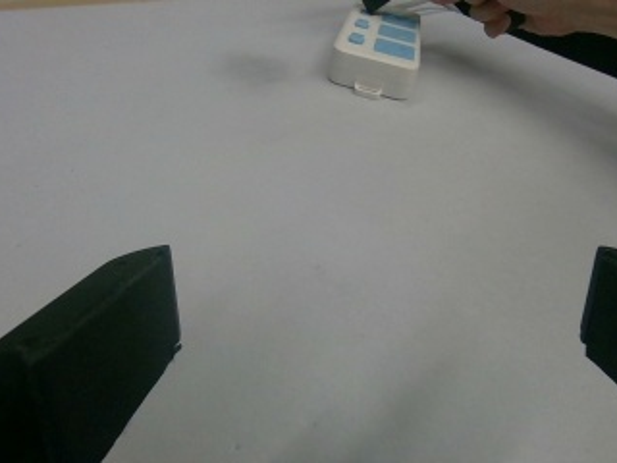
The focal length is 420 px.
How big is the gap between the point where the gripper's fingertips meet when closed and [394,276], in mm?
94

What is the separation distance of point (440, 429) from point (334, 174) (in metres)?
0.153

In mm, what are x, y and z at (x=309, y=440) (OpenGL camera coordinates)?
(1, -72, -144)

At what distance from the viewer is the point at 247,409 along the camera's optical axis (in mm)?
149

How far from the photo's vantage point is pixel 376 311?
18.6 centimetres

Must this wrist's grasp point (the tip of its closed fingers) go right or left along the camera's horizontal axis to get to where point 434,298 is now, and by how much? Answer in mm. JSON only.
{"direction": "right", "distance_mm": 42}

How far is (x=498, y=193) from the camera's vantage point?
0.870 feet

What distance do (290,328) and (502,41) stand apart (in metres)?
0.493

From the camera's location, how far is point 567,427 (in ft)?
0.517

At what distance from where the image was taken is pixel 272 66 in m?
0.349

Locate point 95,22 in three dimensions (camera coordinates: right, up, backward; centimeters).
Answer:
(-17.3, 17.1, -35.5)

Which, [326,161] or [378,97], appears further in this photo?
[378,97]

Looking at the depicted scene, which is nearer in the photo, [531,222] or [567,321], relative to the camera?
[567,321]

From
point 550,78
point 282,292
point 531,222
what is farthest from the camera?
point 550,78

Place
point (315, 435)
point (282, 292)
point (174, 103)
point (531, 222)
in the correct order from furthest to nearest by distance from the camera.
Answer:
point (174, 103) > point (531, 222) > point (282, 292) > point (315, 435)

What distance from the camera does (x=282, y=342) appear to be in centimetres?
16.9

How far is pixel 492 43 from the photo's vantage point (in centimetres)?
48.9

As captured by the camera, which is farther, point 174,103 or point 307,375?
point 174,103

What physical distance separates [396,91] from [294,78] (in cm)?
8.3

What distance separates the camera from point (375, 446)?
0.145 meters

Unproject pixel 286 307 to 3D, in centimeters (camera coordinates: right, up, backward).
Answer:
(-0.9, -3.3, -18.1)

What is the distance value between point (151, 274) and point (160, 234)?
13.1 centimetres

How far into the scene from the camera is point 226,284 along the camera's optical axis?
186 millimetres

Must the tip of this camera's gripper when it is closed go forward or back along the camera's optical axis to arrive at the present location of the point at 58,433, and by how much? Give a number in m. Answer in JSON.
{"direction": "back", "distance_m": 0.055}

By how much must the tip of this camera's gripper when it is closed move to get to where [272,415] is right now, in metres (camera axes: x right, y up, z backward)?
(-0.031, -0.057, -0.036)

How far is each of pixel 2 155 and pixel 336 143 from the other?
0.606 ft

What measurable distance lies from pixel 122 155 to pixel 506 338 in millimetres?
221
